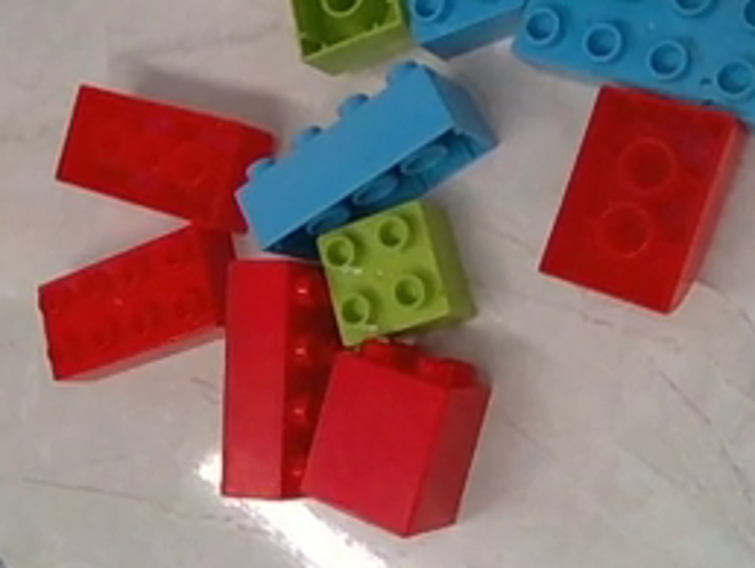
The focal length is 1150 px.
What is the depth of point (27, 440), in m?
0.388
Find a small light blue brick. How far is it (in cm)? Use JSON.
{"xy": [618, 16], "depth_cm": 28.0}
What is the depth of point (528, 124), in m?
0.307
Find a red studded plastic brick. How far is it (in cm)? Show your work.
Location: (656, 159)
Endpoints: (611, 293), (676, 105)
Size in pixels = sqrt((676 - 611)^2 + (293 - 105)^2) = 199 px
Actual size: about 4.6 cm
Depth = focal length * actual size / size in pixels = 1150 * 4.6 / 199 = 26.6 cm
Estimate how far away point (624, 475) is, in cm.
28.3
